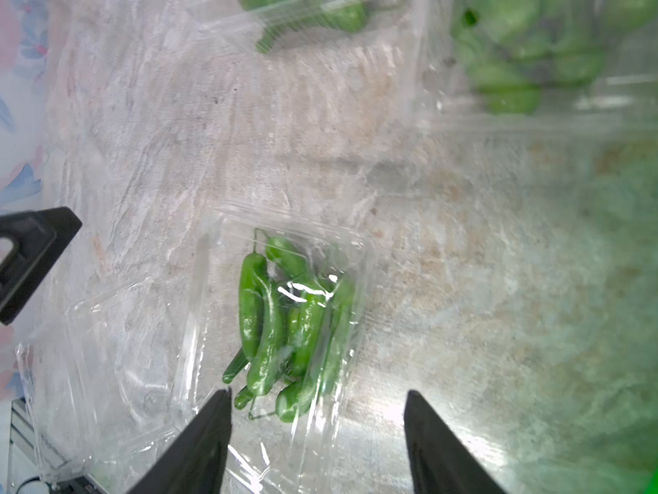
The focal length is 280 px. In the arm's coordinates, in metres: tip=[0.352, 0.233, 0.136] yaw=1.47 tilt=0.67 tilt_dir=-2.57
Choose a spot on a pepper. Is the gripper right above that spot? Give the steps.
Pepper: at (253, 270)
Spot straight below the gripper: (401, 327)
Error right in the picture ≈ -0.106 m
Error up in the picture ≈ 0.038 m
Picture right, in the arm's axes = (cos(yaw), sin(yaw)) = (cos(1.47), sin(1.47)) = (0.101, 0.995)
Picture up, in the arm's axes = (-sin(yaw), cos(yaw)) = (-0.995, 0.101)
Move = error right × picture right + error up × picture up = -0.106 × (0.101, 0.995) + 0.038 × (-0.995, 0.101) = (-0.049, -0.102) m
New position = tip + move = (0.352, 0.233) + (-0.049, -0.102) = (0.303, 0.131) m
Length of the move = √((-0.049)² + (-0.102)²) = 0.113 m
Lined up (within 0.02 m)? 0.113 ≥ 0.02, so no
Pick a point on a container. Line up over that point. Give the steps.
Container: at (296, 21)
Spot straight below the gripper: (401, 327)
Error right in the picture ≈ -0.075 m
Error up in the picture ≈ 0.224 m
Picture right, in the arm's axes = (cos(yaw), sin(yaw)) = (cos(1.47), sin(1.47)) = (0.101, 0.995)
Picture up, in the arm's axes = (-sin(yaw), cos(yaw)) = (-0.995, 0.101)
Move = error right × picture right + error up × picture up = -0.075 × (0.101, 0.995) + 0.224 × (-0.995, 0.101) = (-0.230, -0.052) m
New position = tip + move = (0.352, 0.233) + (-0.230, -0.052) = (0.122, 0.181) m
Length of the move = √((-0.230)² + (-0.052)²) = 0.236 m
Lined up before moving (within 0.02 m)? 0.236 ≥ 0.02, so no
